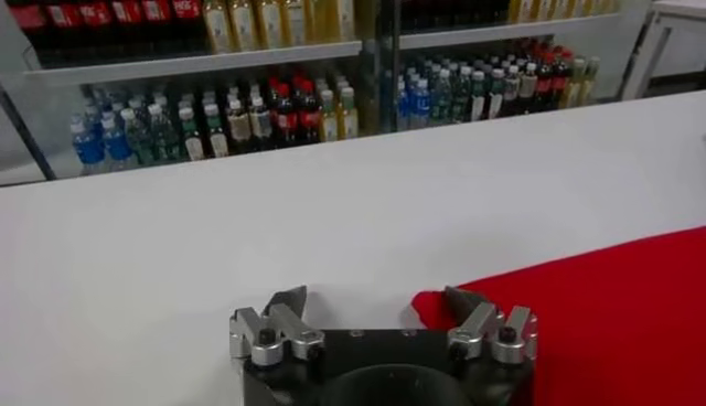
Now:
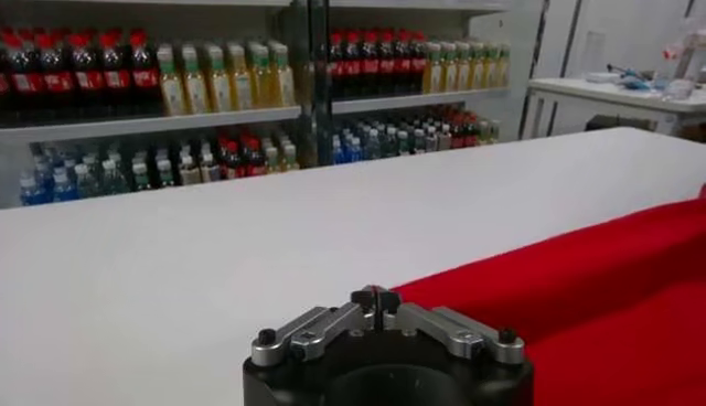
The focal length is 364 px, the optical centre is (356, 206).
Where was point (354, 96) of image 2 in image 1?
[425, 28]
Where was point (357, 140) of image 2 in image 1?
[425, 82]
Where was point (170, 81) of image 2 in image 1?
[214, 11]
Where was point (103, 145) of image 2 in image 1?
[148, 86]
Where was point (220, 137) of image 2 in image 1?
[270, 77]
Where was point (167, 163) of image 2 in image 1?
[214, 108]
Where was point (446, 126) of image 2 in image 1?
[531, 65]
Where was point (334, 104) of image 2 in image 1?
[401, 38]
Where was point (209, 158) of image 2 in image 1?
[258, 102]
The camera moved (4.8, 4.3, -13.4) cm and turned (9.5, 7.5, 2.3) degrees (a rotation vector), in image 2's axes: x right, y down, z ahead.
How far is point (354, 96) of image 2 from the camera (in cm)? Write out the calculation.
Match in image 1: (425, 28)
Lens distortion: small
Corrected for the turn = (425, 28) rotated by (-9.5, -7.5, -2.3) degrees = (368, 98)
Shift in x = 368 - 354 = 14 px
Pixels from centre = 368 - 356 = 12 px
Depth = (focal length * move right - pixels from centre * move ahead) / shift = (364 * 4.8 - 12 * (-13.4)) / 14 = (1747.2 - (-160.8)) / 14 = 1908 / 14 = 136.3 cm
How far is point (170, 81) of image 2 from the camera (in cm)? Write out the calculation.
Match in image 1: (214, 11)
Lens distortion: small
Corrected for the turn = (214, 11) rotated by (-9.5, -7.5, -2.3) degrees = (162, 80)
Shift in x = 162 - 170 = -8 px, too small to triangulate
Depth by eye ≈ 106.7 cm
